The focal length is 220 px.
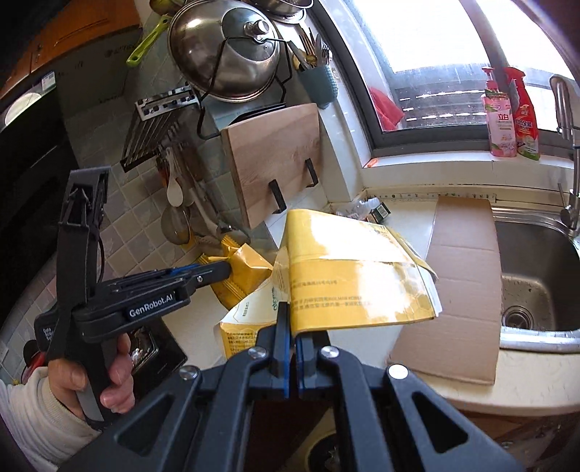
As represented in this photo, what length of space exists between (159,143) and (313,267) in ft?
2.381

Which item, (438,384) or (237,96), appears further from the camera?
(237,96)

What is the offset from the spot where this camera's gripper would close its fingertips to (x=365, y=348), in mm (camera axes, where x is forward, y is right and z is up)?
(168, 112, -112)

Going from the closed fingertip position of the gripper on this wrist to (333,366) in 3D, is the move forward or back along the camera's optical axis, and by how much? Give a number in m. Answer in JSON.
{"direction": "back", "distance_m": 0.056}

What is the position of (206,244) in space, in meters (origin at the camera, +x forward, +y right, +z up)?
(0.827, -0.332, 0.018)

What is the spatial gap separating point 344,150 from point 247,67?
375 millimetres

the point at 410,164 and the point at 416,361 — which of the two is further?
the point at 410,164

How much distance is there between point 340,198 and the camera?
670mm

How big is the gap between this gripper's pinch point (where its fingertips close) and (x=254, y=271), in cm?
8.4

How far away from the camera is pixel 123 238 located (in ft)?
2.187

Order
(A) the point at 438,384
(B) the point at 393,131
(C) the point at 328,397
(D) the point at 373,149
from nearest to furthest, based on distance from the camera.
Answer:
(C) the point at 328,397
(A) the point at 438,384
(B) the point at 393,131
(D) the point at 373,149

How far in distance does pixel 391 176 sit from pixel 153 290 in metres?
0.686

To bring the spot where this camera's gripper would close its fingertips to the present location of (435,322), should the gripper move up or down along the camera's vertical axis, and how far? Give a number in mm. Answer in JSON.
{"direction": "down", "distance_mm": 72}

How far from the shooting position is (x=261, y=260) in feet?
0.714

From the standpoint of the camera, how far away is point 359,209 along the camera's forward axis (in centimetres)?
57.6

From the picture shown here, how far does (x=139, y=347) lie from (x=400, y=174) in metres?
0.922

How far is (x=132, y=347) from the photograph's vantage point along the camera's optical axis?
0.474m

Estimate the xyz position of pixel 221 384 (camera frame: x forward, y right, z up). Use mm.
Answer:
(62, -23, -45)

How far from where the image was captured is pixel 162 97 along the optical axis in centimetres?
31.8

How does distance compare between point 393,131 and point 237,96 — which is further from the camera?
point 393,131

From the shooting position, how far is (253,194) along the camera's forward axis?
440 millimetres

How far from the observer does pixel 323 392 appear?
2.66 inches

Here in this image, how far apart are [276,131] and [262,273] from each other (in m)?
0.342

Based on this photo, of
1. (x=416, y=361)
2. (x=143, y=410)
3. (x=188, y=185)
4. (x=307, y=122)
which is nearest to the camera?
(x=143, y=410)

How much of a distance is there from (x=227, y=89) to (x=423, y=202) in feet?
1.954

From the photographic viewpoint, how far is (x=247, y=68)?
359 mm

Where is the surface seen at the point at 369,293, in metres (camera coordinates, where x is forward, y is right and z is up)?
(0.108, 0.041, -0.023)
